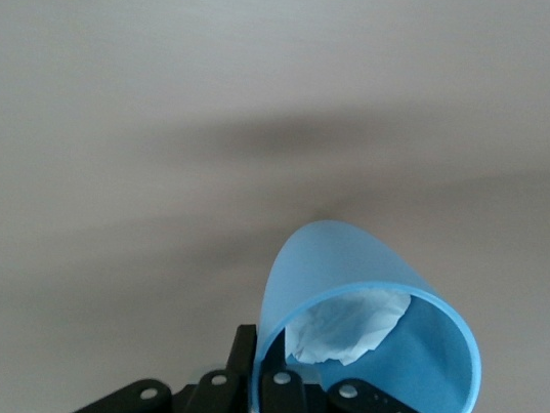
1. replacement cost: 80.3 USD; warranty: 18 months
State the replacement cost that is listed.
The replacement cost is 80.3 USD.
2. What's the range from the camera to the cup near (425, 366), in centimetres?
16.7cm.
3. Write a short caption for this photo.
A robot gripper holds a blue cup with crumpled white material inside against a plain pale background.
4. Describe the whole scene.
A black gripper at the bottom of the view holds a light blue cup tilted so its open end faces the camera. Some crumpled white material, possibly tissue, sits inside it. The background is a plain greyish surface with soft, blurry shadows.
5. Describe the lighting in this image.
Dim and soft, with diffuse shadows.
